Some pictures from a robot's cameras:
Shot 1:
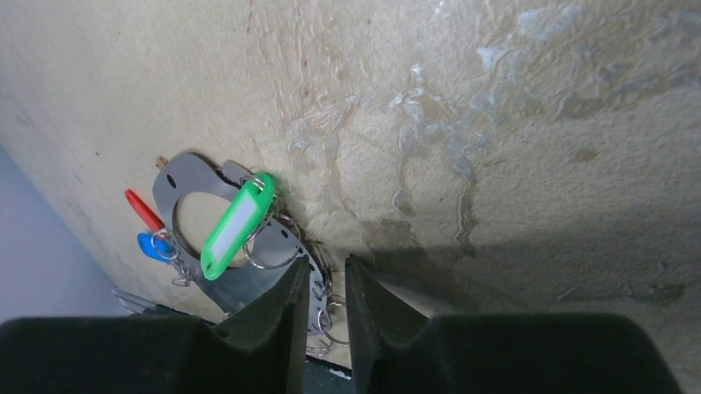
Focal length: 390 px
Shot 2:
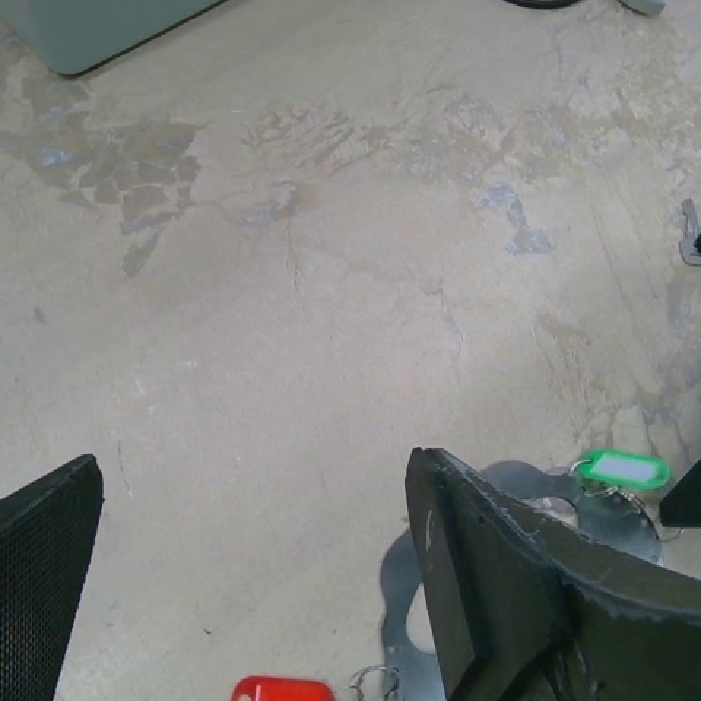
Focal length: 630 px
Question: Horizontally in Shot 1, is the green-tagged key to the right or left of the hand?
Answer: Left

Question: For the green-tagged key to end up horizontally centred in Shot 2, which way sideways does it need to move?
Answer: Left

